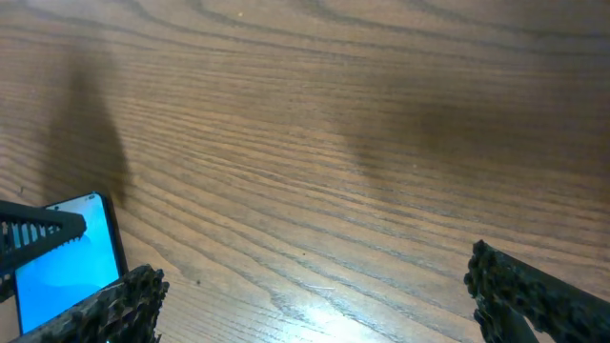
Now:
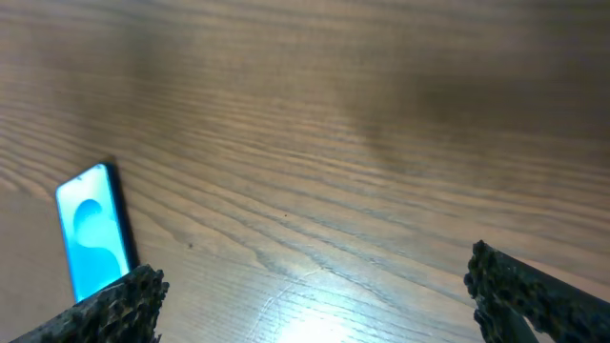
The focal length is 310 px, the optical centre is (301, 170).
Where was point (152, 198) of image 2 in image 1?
[158, 228]
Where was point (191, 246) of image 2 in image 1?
[198, 283]
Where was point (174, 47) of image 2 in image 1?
[188, 69]
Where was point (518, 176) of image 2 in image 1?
[567, 221]
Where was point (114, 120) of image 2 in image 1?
[122, 143]
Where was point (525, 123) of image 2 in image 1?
[573, 162]
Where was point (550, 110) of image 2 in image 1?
[601, 150]
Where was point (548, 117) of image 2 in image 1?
[599, 157]
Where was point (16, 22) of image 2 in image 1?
[29, 41]
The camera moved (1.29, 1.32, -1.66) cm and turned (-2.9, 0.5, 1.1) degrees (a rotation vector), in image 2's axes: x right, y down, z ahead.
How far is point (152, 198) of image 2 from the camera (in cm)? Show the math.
Same point in image 1: (158, 228)
Lens distortion: small
Corrected for the turn = (158, 228) rotated by (2.9, -0.5, -1.1) degrees = (157, 215)
Parallax in y = 215 - 198 = 17 px
Pixels from centre = 215 - 170 = 45 px
Depth = (focal length * move down - pixels from centre * move ahead) / parallax = (310 * 1.32 - 45 * (-1.66)) / 17 = (409.2 - (-74.7)) / 17 = 483.9 / 17 = 28.5 cm
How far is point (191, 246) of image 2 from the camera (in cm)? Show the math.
Same point in image 1: (198, 283)
Lens distortion: small
Corrected for the turn = (198, 283) rotated by (2.9, -0.5, -1.1) degrees = (199, 268)
Parallax in y = 268 - 246 = 22 px
Pixels from centre = 268 - 170 = 98 px
Depth = (focal length * move down - pixels from centre * move ahead) / parallax = (310 * 1.32 - 98 * (-1.66)) / 22 = (409.2 - (-162.68)) / 22 = 571.88 / 22 = 26.0 cm
